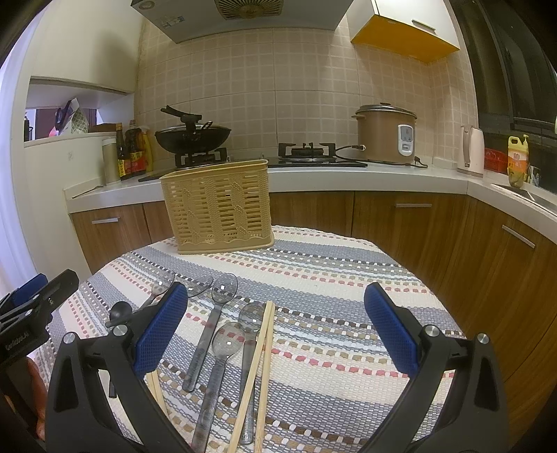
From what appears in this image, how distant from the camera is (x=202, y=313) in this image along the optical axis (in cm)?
23.7

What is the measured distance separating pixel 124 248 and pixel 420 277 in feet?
3.520

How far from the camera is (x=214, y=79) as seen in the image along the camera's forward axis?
895mm

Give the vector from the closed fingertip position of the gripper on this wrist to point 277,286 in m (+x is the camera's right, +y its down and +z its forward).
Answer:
(0.000, 0.043, 0.152)

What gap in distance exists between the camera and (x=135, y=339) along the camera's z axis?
0.191 feet

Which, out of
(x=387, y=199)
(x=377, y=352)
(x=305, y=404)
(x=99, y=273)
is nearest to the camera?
(x=305, y=404)

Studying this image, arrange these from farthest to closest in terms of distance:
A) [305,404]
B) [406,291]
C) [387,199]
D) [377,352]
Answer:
[387,199], [406,291], [377,352], [305,404]

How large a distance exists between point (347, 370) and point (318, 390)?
3.3 cm

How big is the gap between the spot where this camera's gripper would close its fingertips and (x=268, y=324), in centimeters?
11.3

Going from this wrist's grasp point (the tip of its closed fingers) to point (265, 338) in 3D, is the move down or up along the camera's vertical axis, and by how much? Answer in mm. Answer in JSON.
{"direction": "down", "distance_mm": 79}

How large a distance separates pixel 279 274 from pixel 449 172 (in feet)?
2.792

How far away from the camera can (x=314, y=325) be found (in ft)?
0.695

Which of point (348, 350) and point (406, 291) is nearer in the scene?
point (348, 350)

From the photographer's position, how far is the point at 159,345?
6.8 cm

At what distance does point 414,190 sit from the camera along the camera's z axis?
1.707 feet

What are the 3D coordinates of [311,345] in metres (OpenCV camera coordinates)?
(0.034, 0.118, 0.187)

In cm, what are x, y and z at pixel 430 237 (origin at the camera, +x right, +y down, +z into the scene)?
(52.4, 3.5, 59.9)

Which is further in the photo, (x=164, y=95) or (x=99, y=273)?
(x=164, y=95)

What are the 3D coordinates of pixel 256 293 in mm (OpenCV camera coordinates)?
(-28, 87, 270)

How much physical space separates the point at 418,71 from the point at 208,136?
129.2 cm

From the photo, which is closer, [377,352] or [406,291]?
[377,352]

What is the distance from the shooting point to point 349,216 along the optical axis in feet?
1.867

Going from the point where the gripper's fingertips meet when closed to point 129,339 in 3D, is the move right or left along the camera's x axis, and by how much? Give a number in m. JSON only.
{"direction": "left", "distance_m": 0.055}

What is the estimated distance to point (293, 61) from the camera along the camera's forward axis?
86.8 cm

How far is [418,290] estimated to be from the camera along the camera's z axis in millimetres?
231

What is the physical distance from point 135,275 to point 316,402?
0.340 m

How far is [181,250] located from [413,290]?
0.389 m
